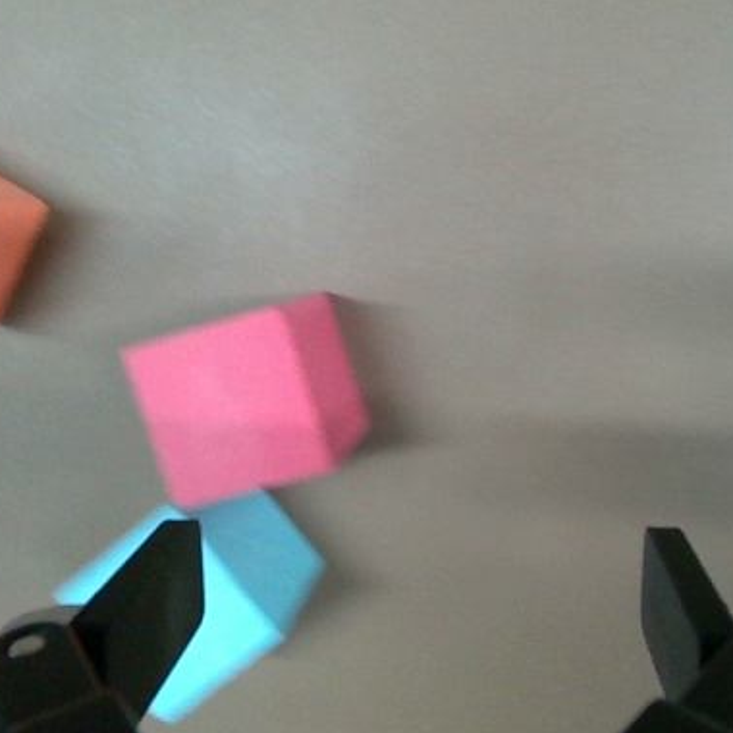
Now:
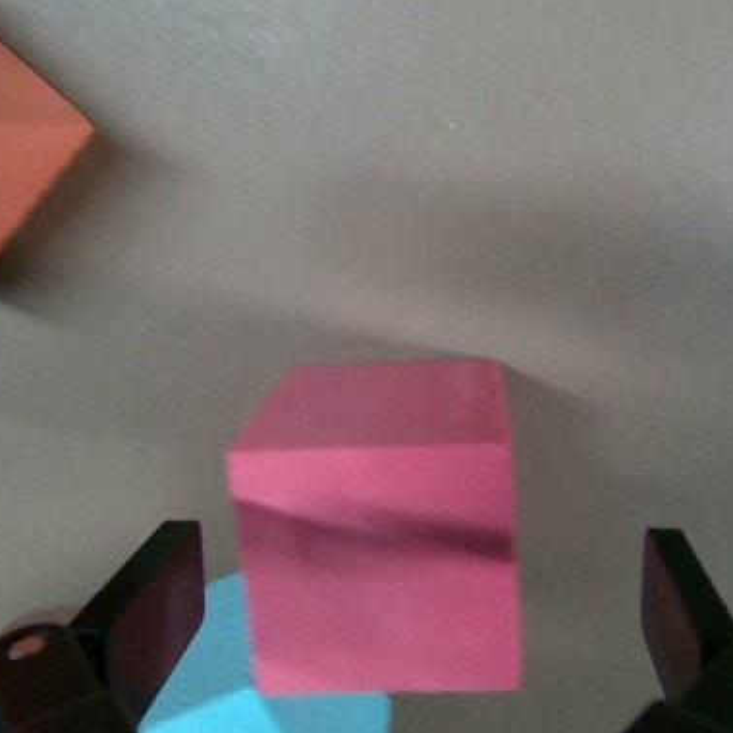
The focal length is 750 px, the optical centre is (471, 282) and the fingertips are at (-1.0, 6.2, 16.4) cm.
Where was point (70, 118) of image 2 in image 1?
[32, 202]
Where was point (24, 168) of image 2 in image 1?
[5, 232]
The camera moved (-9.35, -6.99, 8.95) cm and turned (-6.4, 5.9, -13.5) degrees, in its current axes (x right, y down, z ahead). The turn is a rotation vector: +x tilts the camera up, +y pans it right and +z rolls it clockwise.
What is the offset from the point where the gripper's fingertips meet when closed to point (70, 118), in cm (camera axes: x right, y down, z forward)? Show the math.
Same point in image 1: (32, 202)
Lens distortion: small
Without the rotation = (32, 202) rotated by (6.4, -5.9, 13.5) degrees = (-47, -13)
Disparity in y = -13 - 118 = -131 px
Pixels from centre = -13 - 282 = -295 px
Depth = (focal length * move down - pixels from centre * move ahead) / disparity = (750 * (-6.99) - (-295) * 8.95) / (-131) = (-5242.5 - (-2640.25)) / (-131) = -2602.25 / (-131) = 19.9 cm
Right of the camera = (x - centre x) * depth / focal length = (70 - 471) * 19.9 / 750 = -10.6 cm
Down from the camera = (y - centre y) * depth / focal length = (118 - 282) * 19.9 / 750 = -4.4 cm
Offset = (right, down, depth) - fingertips = (-10.6, -4.4, 19.9) - (-1.0, 6.2, 16.4) = (-9.6, -10.6, 3.5) cm
Between the fingers? no
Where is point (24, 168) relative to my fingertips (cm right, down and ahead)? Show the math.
Same point in image 1: (5, 232)
Lens distortion: small
Without the rotation = (5, 232) rotated by (6.4, -5.9, 13.5) degrees = (-84, 12)
Disparity in y = 12 - 168 = -156 px
Pixels from centre = 12 - 282 = -270 px
Depth = (focal length * move down - pixels from centre * move ahead) / disparity = (750 * (-6.99) - (-270) * 8.95) / (-156) = (-5242.5 - (-2416.5)) / (-156) = -2826 / (-156) = 18.1 cm
Right of the camera = (x - centre x) * depth / focal length = (24 - 471) * 18.1 / 750 = -10.8 cm
Down from the camera = (y - centre y) * depth / focal length = (168 - 282) * 18.1 / 750 = -2.8 cm
Offset = (right, down, depth) - fingertips = (-10.8, -2.8, 18.1) - (-1.0, 6.2, 16.4) = (-9.8, -9.0, 1.7) cm
Between the fingers? no
